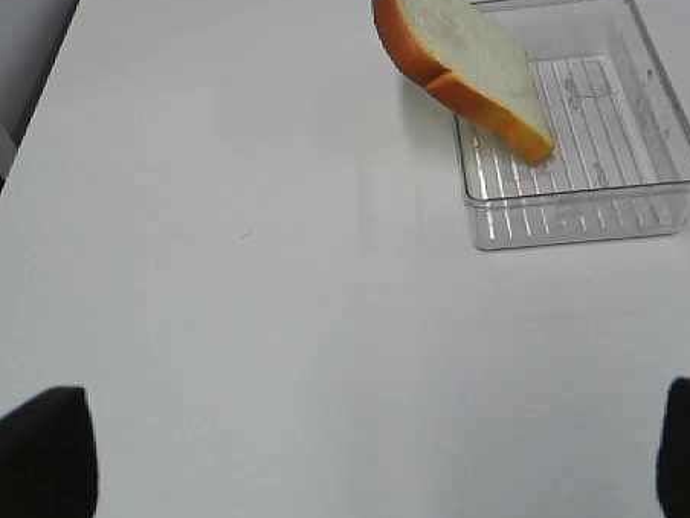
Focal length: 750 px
Operator: What depth does the camera see the surface at <0, 385> at? Report lengths in cm. Number only.
Robot: 42.6
Operator: Estimate the distance that separates the surface at <67, 69> and the surface at <415, 145>. Report lengths in cm. Number only.
Robot: 29.2
Operator: Depth to the surface at <267, 483>, please. Report lengths in cm. Number only.
Robot: 37.1
Operator: What's the straight distance from the surface at <435, 185> over to the surface at <0, 385>? Report lengths in cm. Number only.
Robot: 27.8
Operator: What's the distance to the surface at <435, 185> from the camera position? Report lengths in cm. Number only.
Robot: 48.3
